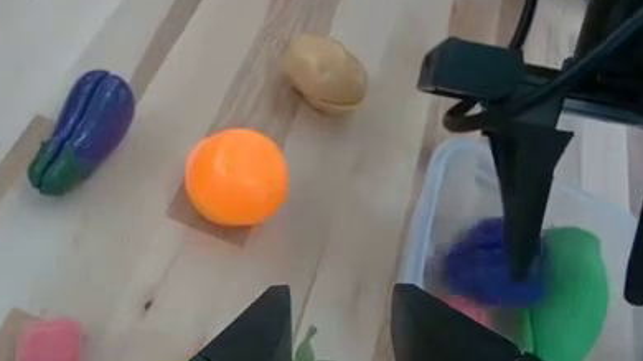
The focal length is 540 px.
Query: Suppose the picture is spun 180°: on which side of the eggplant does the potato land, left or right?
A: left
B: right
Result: A
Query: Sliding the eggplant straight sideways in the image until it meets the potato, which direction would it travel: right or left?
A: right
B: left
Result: A
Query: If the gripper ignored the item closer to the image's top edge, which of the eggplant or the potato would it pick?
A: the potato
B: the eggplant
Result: B
